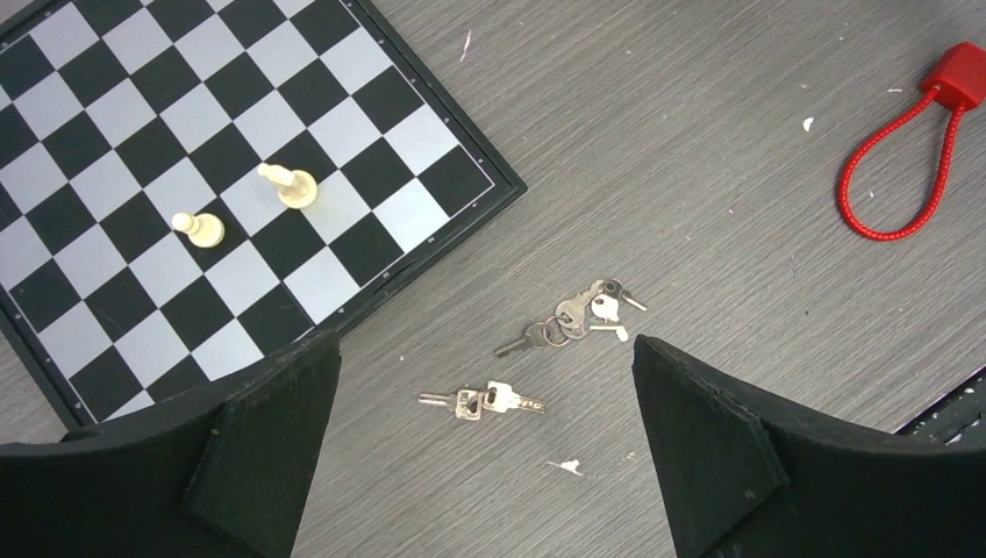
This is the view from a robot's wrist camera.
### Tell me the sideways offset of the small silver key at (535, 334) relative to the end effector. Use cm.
right: 3.1 cm

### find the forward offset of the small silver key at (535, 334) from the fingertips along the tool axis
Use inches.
3.9 in

